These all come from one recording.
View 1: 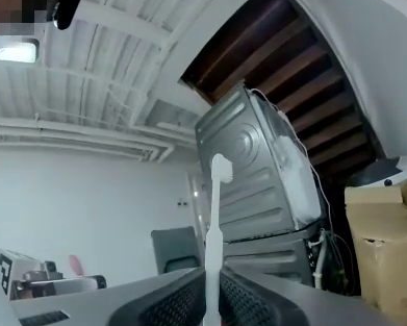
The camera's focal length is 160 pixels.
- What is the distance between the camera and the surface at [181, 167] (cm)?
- about 280.9 cm
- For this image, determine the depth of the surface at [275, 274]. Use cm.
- about 52.1 cm
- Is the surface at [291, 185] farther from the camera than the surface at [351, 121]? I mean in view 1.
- no
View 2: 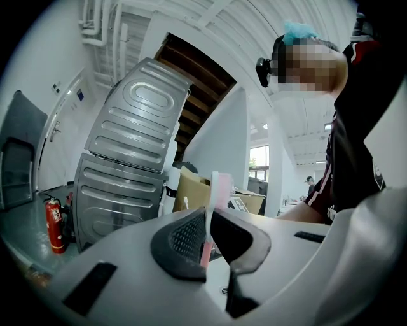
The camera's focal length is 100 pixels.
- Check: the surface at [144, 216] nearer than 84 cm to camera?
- yes
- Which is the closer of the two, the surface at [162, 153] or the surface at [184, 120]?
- the surface at [162, 153]
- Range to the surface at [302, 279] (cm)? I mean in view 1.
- about 43.0 cm
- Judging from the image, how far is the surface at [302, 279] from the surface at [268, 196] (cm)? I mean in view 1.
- about 37.1 cm
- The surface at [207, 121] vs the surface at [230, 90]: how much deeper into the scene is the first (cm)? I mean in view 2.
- about 56.2 cm
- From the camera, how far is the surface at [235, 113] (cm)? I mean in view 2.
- about 136.1 cm
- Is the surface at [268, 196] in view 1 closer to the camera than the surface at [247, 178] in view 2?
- yes
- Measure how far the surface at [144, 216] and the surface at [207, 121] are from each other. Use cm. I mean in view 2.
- about 200.5 cm
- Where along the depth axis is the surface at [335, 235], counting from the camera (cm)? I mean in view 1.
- about 71.7 cm
